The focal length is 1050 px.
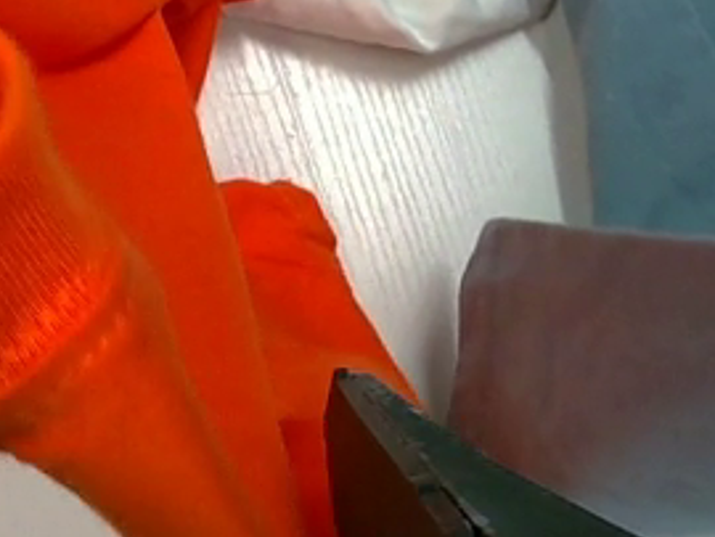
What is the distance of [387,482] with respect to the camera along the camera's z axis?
11.5 cm

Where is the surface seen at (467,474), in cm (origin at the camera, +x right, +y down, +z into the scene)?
(1.0, 2.0, 10.5)

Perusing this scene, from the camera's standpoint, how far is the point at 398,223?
0.389m

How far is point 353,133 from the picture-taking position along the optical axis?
1.281ft

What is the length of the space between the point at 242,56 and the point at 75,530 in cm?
18.1

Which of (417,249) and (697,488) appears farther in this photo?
(417,249)

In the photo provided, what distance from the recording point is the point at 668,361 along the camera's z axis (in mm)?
229

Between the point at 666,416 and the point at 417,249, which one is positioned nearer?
the point at 666,416

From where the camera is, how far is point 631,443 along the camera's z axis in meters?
0.249

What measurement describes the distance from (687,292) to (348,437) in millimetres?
112

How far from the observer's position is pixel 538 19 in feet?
1.339

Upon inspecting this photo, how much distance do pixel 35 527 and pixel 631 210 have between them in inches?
9.16

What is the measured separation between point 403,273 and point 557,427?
0.392ft

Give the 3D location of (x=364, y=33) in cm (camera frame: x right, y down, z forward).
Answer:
(0.2, -8.3, 37.5)

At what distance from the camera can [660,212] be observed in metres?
0.378

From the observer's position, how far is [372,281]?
0.384 m

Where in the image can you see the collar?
(112, 305)
